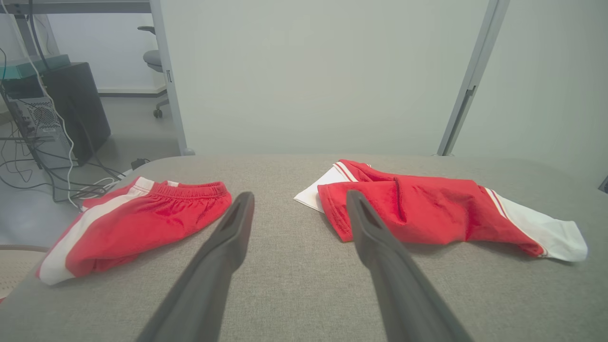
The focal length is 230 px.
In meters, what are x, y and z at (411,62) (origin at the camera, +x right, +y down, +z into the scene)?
(0.346, -0.383, 0.740)

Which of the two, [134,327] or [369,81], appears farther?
[369,81]

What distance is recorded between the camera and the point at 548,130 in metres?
0.899

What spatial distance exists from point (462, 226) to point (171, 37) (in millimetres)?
841

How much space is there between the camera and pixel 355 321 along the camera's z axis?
22.7cm

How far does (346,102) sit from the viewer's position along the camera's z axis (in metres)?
0.793

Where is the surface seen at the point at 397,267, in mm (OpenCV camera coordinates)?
(27, 25, 68)

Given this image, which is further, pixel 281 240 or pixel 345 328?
pixel 281 240

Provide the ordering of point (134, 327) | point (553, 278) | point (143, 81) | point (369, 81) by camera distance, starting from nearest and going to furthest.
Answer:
1. point (134, 327)
2. point (553, 278)
3. point (369, 81)
4. point (143, 81)

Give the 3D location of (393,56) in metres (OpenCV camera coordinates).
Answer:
(0.281, -0.394, 0.728)

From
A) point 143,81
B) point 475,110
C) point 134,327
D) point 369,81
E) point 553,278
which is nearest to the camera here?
point 134,327

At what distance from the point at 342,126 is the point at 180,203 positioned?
25.49 inches

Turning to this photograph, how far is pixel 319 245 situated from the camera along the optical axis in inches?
11.65

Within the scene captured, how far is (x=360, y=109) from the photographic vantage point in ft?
2.652

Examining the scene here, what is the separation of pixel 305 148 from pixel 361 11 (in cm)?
45.6

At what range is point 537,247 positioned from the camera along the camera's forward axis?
0.286 metres

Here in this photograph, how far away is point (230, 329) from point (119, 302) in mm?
121

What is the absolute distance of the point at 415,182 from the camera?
308mm

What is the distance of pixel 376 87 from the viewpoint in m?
0.773

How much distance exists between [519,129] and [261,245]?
112.5 centimetres

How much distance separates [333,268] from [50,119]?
1.461 m

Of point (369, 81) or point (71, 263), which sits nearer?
point (71, 263)

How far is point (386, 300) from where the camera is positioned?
0.218ft
